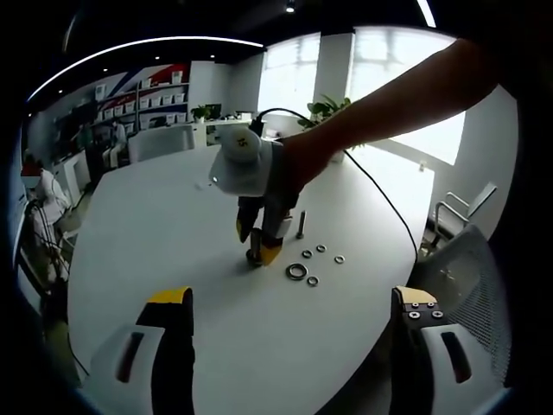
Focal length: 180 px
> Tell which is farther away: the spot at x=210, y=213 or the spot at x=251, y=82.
spot at x=251, y=82
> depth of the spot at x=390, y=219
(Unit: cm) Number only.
47.7
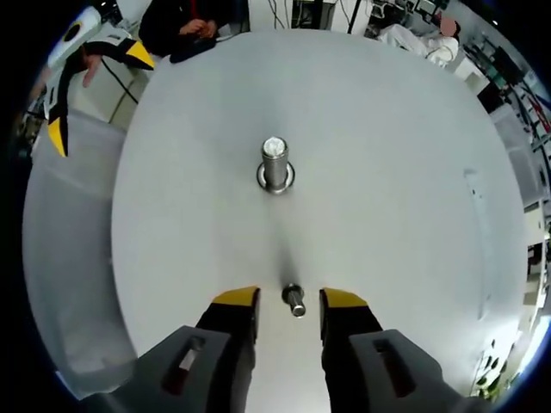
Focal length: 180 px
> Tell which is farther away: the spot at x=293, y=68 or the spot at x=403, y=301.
spot at x=293, y=68
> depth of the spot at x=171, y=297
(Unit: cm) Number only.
15.4
